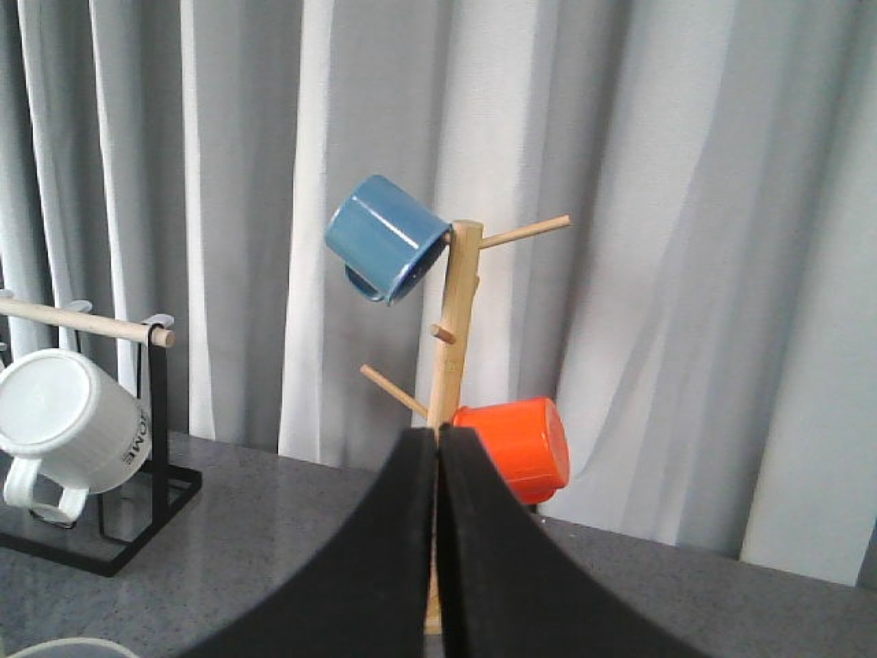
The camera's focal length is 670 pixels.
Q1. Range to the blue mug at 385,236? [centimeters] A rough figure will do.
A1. 46cm

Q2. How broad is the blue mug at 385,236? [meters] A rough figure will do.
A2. 0.07m

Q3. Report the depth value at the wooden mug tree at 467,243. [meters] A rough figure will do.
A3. 0.46m

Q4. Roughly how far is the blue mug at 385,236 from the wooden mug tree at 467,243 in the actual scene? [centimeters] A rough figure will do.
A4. 6cm

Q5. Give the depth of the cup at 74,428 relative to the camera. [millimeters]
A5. 460mm

